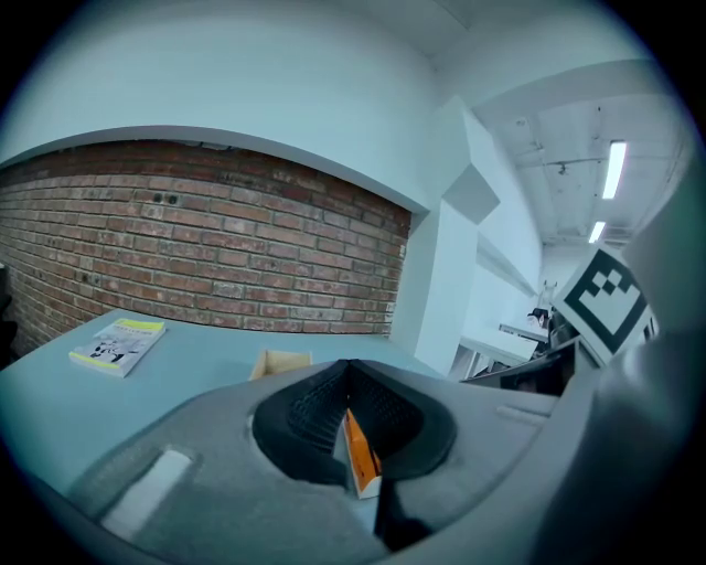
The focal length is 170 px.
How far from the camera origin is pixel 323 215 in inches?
26.08

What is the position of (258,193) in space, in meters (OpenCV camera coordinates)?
(-0.343, -0.325, 0.540)

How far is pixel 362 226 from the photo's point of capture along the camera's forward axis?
2.447 feet

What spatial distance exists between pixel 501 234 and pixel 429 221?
1.093 meters

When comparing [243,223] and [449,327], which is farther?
[449,327]

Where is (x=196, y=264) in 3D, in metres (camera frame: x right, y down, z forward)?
(-0.549, -0.057, 0.473)

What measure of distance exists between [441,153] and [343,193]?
0.579 metres

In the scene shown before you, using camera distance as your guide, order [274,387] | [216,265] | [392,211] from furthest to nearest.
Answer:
[392,211]
[216,265]
[274,387]

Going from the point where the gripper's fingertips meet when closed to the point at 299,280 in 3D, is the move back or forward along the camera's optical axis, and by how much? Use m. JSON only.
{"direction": "forward", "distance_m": 0.542}

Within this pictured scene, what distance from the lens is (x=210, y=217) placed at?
475 millimetres

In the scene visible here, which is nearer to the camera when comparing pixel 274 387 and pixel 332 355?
pixel 274 387

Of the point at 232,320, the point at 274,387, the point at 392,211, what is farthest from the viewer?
the point at 392,211

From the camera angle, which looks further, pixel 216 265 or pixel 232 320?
pixel 232 320

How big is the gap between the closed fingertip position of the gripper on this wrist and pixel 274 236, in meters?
0.603

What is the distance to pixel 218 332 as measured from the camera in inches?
19.33

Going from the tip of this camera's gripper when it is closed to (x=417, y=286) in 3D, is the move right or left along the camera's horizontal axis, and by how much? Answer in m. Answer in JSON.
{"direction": "right", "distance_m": 0.321}

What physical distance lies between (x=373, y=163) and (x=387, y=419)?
743mm

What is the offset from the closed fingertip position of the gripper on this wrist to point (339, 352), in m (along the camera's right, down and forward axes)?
(-0.047, 0.210, 0.466)

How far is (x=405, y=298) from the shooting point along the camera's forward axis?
0.841 m

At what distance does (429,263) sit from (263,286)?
723mm

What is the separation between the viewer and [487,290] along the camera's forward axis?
1417 mm

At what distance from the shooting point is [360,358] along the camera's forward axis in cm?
56.1

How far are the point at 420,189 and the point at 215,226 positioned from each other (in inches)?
34.79

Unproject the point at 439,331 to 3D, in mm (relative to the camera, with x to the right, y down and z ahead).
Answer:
(466, 268, 787)

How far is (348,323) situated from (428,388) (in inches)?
28.49

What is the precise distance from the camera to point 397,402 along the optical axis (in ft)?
0.214

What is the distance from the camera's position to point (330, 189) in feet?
2.162
